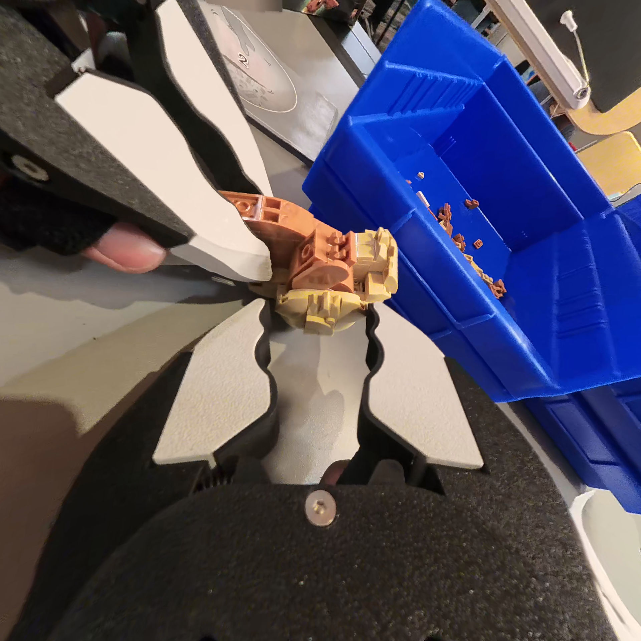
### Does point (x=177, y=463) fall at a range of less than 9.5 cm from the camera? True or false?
true

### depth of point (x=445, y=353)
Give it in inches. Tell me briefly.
Point (x=445, y=353) appears at a camera distance of 7.5 in.

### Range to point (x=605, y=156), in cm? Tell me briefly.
The distance from the camera to point (x=605, y=156) is 118.9 cm.

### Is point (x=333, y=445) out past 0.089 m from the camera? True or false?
true

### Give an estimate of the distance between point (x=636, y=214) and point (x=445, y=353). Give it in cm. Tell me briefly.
The straight-line distance between point (x=636, y=214) and point (x=445, y=353) is 31.7 cm.

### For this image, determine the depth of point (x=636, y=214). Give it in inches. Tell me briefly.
Along the camera's viewing axis, point (x=636, y=214) is 11.7 in out.

